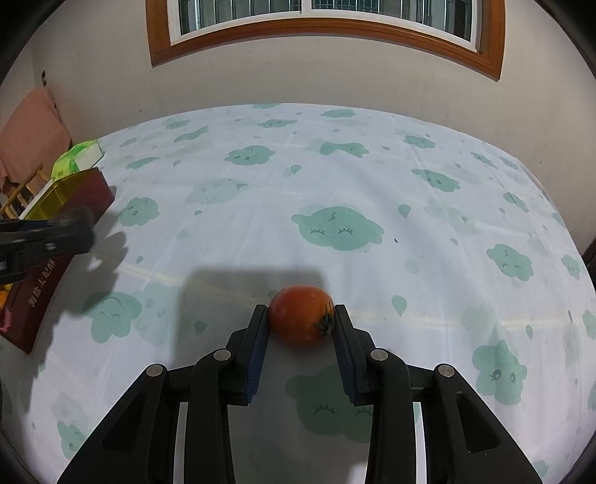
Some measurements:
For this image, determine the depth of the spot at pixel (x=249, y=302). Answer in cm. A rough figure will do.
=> That's 14 centimetres.
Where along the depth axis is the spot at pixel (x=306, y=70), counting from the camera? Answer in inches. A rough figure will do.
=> It's about 26 inches away.
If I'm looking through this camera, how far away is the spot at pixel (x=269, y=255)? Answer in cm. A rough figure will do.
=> I'd say 16 centimetres.
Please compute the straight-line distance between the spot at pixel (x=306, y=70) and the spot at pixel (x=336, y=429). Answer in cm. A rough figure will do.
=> I get 97 centimetres.
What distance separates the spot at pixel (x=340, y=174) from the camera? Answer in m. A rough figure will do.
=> Around 0.22 metres.
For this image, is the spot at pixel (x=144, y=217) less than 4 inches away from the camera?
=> No
